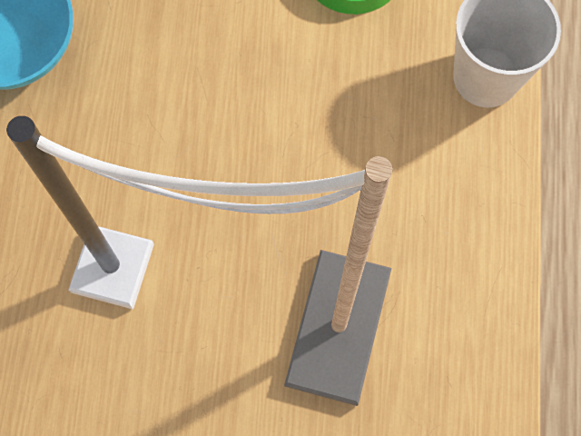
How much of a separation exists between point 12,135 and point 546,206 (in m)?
1.347

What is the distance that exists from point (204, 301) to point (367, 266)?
0.445 feet

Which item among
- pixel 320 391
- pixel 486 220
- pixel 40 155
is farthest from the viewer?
pixel 486 220

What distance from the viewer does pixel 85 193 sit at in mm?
854

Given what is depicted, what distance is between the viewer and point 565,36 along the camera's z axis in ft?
6.060

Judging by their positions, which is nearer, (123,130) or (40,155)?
(40,155)

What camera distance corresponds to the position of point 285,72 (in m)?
0.888

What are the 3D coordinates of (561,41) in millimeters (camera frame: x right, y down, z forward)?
(495, -322, 1844)

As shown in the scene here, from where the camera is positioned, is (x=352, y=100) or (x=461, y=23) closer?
(x=461, y=23)

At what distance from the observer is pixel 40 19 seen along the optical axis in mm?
897

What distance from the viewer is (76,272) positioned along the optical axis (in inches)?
32.21

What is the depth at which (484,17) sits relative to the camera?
2.781 ft

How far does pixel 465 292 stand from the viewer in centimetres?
83.0

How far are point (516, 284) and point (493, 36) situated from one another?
216mm

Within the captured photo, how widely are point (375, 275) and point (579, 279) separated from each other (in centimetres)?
99.0

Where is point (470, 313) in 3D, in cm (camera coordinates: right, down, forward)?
(14.7, 7.8, 82.4)

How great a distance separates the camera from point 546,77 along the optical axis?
1.823 m
